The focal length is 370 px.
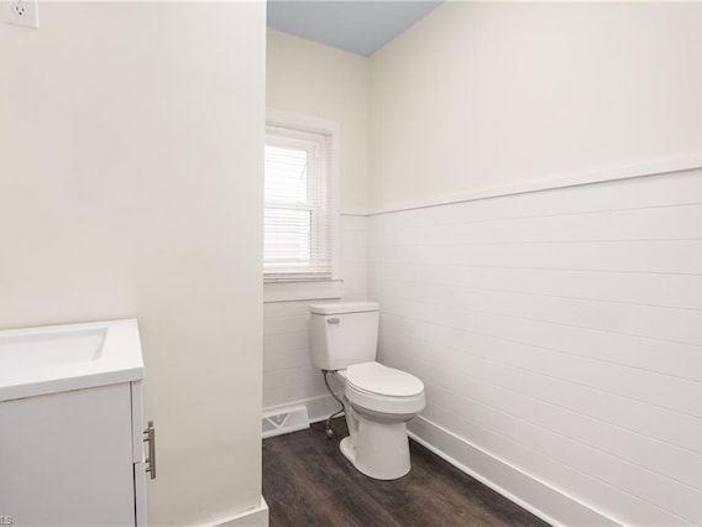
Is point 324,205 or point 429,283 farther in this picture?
point 324,205

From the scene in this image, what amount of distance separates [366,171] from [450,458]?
6.16 feet

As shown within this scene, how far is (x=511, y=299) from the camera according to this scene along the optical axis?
1.71m

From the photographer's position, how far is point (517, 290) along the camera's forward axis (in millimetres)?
1684

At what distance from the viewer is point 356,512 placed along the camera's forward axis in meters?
1.61

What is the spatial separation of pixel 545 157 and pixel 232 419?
5.42 feet

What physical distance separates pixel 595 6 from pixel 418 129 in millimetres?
1001

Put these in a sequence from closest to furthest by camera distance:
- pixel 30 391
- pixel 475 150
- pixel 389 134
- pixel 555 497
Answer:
pixel 30 391 < pixel 555 497 < pixel 475 150 < pixel 389 134

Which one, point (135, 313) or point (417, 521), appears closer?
point (135, 313)

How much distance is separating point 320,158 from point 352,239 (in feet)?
1.94

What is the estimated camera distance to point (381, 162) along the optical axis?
100 inches

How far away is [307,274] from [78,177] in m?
1.42

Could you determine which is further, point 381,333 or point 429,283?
point 381,333

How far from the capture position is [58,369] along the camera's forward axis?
2.40ft

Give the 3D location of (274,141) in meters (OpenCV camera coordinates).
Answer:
(-0.49, -0.78, 2.41)

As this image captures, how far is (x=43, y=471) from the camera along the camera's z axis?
687 millimetres

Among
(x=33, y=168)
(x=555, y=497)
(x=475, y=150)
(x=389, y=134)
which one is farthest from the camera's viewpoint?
(x=389, y=134)

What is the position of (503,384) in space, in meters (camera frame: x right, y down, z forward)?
(0.72, 0.56, 1.74)

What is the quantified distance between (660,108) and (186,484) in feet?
6.90

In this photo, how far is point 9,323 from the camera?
1.13 metres

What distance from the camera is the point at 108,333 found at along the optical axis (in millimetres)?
1080

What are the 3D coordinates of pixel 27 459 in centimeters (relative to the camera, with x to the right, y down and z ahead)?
(-58, 35, 68)

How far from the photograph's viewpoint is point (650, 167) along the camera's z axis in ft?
4.11
